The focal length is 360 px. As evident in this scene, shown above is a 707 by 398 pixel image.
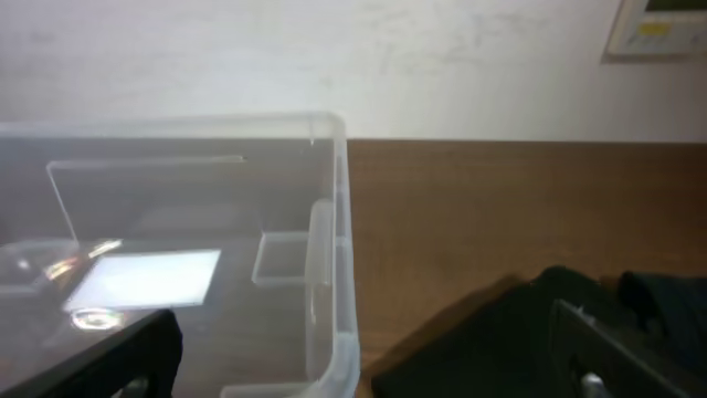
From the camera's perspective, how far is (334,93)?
1.949ft

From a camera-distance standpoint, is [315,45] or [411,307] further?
[315,45]

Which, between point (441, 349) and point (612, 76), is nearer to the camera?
point (441, 349)

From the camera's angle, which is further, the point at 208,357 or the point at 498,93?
the point at 498,93

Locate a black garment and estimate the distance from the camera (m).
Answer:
(519, 331), 0.298 m

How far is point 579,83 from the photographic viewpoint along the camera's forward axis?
560mm

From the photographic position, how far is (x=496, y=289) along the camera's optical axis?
33.9cm

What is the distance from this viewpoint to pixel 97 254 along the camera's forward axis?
15.23 inches

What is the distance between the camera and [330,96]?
598mm

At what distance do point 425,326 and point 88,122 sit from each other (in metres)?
0.689

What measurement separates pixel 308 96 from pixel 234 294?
1.220ft

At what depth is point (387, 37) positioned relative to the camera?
0.542m

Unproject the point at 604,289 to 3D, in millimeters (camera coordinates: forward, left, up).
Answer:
(332, -238, -85)

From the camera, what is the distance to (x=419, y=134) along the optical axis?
62.4 cm

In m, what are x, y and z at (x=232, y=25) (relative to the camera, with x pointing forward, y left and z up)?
(0.547, 0.181, 0.263)

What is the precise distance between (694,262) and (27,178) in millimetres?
694

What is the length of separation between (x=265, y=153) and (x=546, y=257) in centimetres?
30.7

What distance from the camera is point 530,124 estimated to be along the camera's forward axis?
0.601m
